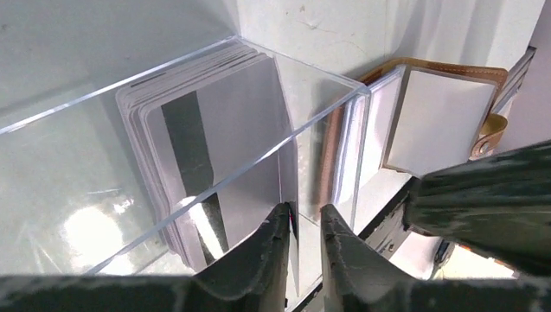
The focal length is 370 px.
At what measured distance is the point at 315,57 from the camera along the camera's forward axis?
19.4 centimetres

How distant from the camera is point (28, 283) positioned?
3.5 cm

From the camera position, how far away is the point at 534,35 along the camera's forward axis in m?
0.59

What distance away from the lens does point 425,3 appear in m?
0.25

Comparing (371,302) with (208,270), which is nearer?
(371,302)

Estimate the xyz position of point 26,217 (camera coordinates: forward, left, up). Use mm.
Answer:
(126, 79, -20)

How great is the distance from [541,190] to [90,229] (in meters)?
0.14

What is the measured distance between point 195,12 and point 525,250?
0.418 ft

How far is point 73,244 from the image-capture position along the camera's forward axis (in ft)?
0.47

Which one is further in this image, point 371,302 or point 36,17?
point 36,17

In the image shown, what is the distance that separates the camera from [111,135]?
0.13 meters

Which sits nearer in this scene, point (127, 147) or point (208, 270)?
point (208, 270)

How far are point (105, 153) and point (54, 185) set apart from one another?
0.02 meters

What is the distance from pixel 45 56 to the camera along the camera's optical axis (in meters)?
0.11

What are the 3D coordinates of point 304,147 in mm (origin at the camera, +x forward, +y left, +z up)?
(228, -18, 5)

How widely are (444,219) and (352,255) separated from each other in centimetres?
2.9

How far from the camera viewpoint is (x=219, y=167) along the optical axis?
0.16 metres

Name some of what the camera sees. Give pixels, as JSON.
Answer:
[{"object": "credit cards", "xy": [225, 128]}]
